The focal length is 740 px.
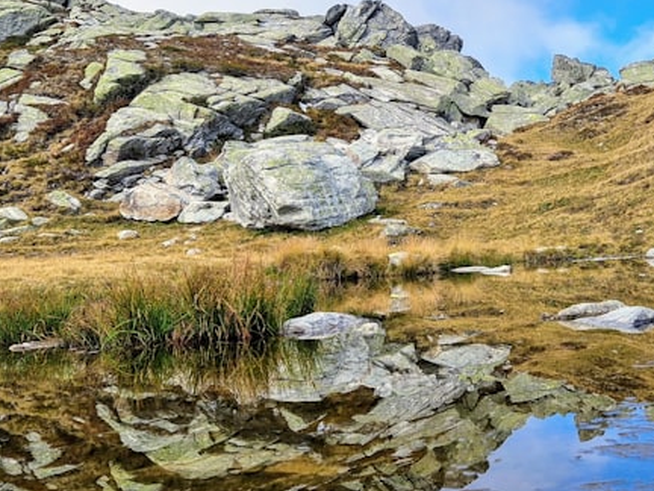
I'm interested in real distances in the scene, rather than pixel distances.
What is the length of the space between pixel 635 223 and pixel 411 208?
47.1ft

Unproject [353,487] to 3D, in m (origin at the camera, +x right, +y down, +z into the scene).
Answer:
(0.26, 2.11, 6.69)

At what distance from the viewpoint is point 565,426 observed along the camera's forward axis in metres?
7.78

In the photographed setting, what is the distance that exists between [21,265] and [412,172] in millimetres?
29693

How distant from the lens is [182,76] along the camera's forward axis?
61.7 meters

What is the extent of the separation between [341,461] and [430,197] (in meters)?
42.0

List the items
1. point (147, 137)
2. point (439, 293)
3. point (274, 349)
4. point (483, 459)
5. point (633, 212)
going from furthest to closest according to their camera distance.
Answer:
point (147, 137) → point (633, 212) → point (439, 293) → point (274, 349) → point (483, 459)

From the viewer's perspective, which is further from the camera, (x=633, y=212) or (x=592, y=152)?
(x=592, y=152)

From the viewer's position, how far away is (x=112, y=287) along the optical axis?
1803 centimetres

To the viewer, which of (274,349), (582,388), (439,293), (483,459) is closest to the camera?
(483,459)

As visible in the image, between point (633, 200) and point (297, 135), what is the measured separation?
25.5m

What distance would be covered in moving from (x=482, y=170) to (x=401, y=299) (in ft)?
114

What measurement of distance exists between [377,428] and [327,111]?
54352 mm

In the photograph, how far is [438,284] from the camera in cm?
2642

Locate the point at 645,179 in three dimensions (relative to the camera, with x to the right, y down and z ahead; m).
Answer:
(20.32, -4.16, 44.59)

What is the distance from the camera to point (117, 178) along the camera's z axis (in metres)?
51.2

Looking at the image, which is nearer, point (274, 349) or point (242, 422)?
point (242, 422)

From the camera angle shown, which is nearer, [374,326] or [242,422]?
[242,422]

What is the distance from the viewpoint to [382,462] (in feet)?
23.9

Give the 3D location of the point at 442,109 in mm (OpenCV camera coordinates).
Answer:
(11124, -12977, 69741)

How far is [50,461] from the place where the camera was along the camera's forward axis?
852 centimetres

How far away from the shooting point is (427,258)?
30.1 m

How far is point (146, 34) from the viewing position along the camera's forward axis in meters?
82.5
